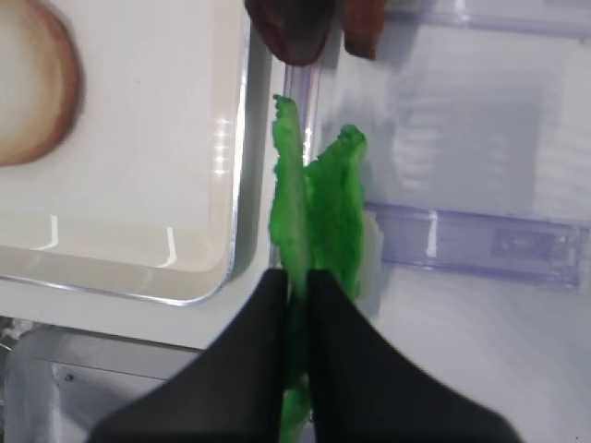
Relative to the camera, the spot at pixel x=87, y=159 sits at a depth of 26.2 cm.
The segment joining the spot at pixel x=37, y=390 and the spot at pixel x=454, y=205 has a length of 58.7 cm.
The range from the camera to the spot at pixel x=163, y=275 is 26.5 cm.
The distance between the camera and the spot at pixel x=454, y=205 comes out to 24.6 cm.
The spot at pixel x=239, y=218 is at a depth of 25.3 cm.
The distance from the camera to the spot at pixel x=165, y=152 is 25.7 cm.
